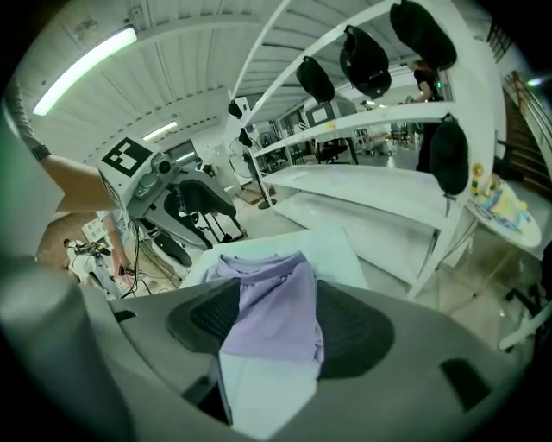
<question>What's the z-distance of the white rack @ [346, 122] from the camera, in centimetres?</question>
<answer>48.7</answer>
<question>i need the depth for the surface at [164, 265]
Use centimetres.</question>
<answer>100.8</answer>
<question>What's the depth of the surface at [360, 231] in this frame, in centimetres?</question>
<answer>100.3</answer>
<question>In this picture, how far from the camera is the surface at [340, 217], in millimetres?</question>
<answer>1248</answer>
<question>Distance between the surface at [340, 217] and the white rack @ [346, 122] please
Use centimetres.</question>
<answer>93.8</answer>
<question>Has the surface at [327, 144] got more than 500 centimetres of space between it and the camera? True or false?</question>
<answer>false</answer>
